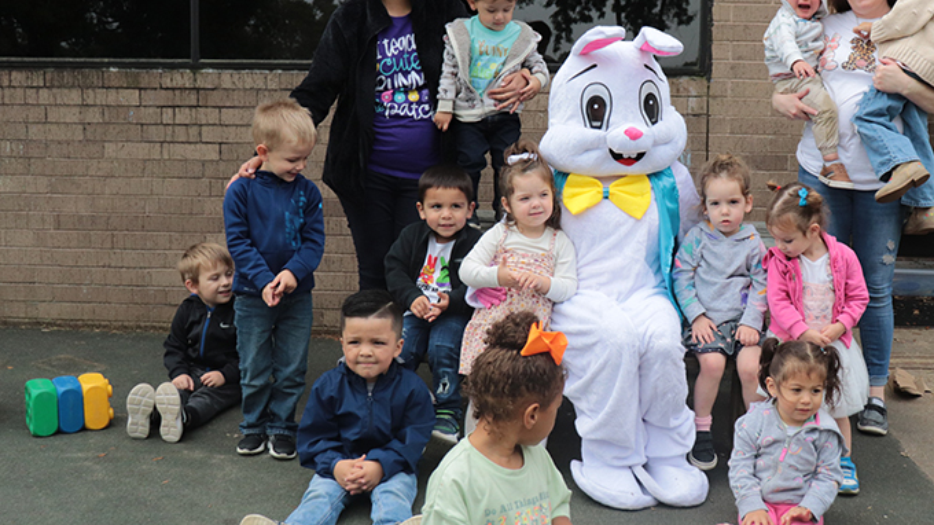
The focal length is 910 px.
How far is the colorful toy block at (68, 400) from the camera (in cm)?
410.2
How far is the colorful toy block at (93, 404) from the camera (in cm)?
414.1
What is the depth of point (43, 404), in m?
4.059
